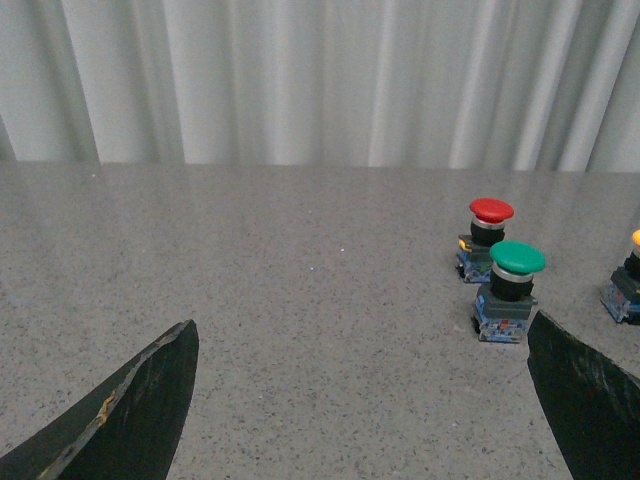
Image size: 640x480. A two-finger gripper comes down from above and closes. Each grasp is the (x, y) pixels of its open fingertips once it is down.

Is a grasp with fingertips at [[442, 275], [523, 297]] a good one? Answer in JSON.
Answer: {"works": false, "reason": "finger_hits_object"}

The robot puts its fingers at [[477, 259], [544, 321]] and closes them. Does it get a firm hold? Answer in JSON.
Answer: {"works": true}

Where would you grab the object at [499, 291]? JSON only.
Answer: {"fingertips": [[468, 276], [552, 299]]}

